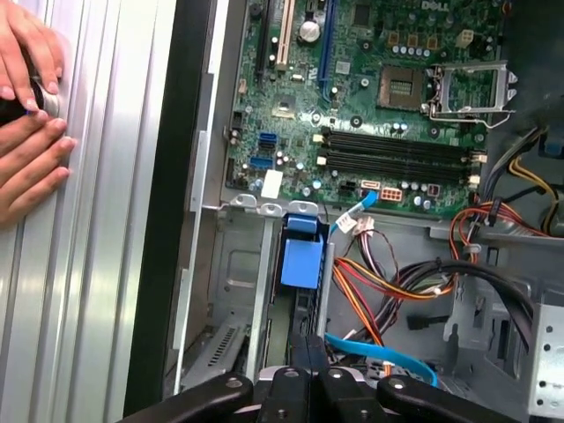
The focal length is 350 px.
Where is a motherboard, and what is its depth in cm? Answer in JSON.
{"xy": [363, 96], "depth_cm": 33.7}
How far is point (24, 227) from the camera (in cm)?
36.8
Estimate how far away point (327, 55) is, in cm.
33.4
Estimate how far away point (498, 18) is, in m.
0.332
